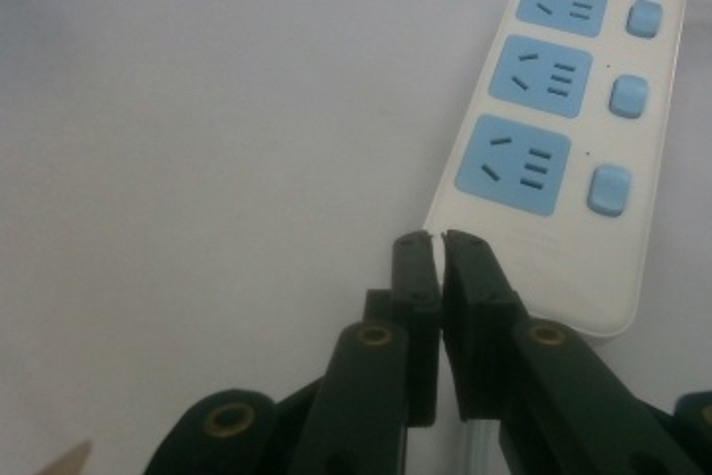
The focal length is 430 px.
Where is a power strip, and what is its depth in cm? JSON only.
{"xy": [548, 183], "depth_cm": 14.6}
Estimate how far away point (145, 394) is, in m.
0.151
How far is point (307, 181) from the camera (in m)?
0.183
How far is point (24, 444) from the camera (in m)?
0.146
